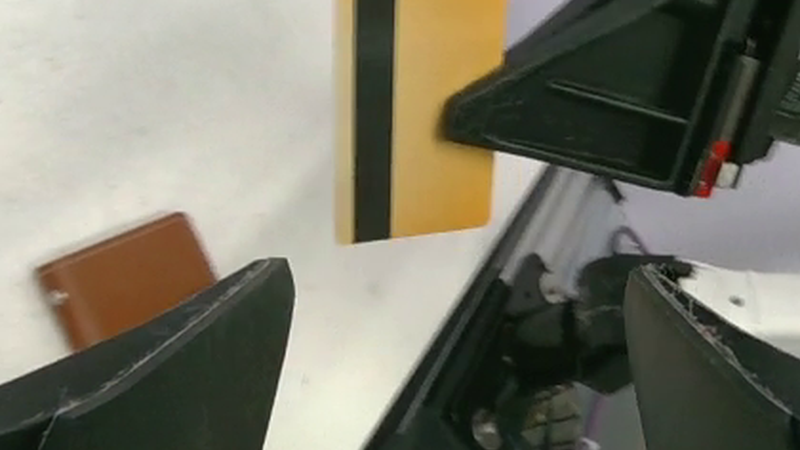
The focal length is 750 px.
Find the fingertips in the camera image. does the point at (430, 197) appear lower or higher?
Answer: higher
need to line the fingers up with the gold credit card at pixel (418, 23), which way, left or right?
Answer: left
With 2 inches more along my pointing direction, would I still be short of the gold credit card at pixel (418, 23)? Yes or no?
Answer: yes
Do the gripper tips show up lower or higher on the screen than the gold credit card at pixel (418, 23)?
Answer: lower
